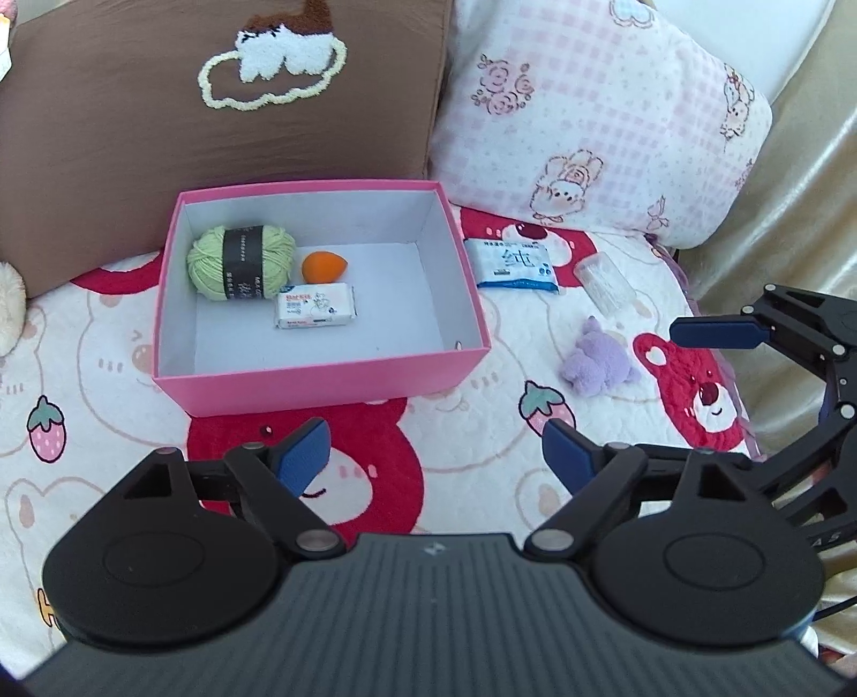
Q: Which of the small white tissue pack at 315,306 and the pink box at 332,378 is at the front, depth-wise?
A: pink box
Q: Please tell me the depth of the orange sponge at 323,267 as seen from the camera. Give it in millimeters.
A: 425
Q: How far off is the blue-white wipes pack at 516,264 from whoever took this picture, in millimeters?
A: 509
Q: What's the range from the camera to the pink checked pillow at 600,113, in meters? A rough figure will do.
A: 0.45
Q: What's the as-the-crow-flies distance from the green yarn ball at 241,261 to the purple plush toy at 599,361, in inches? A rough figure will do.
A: 16
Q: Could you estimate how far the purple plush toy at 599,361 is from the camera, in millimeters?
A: 454
